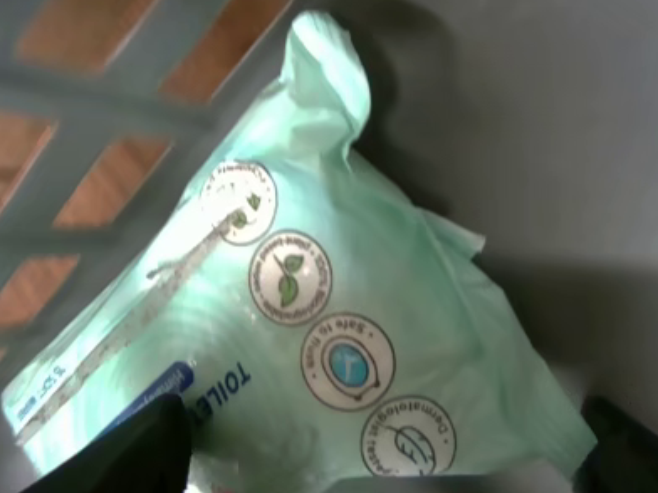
Question: Which way is the pale green packet from the hand, and how far along each of the hand's axes?
Answer: 0.2 inches left, 0.9 inches up, 0.1 inches back

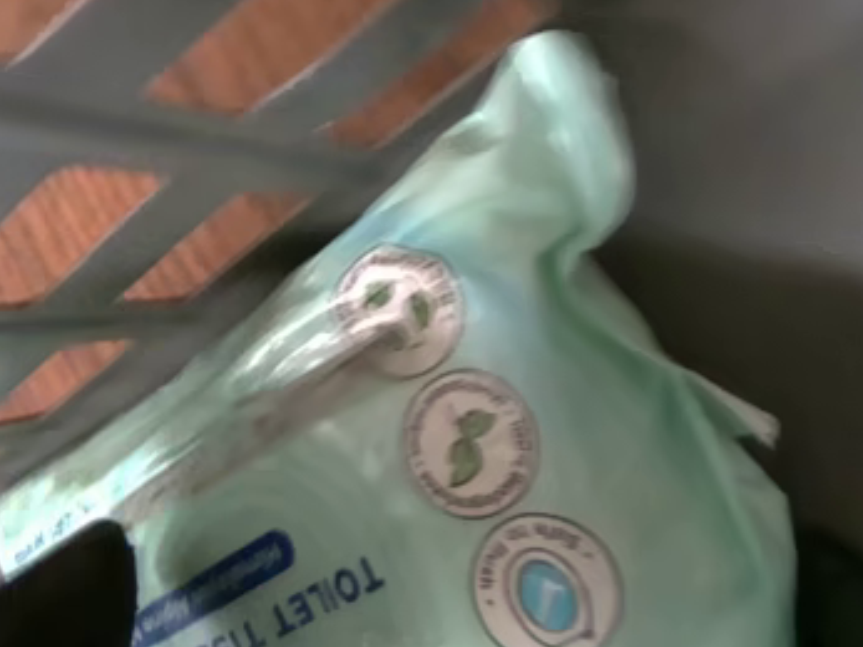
Question: Which way is the pale green packet from the hand, and how far along each of the hand's axes?
Answer: 0.0 inches right, 0.7 inches up, 0.3 inches back

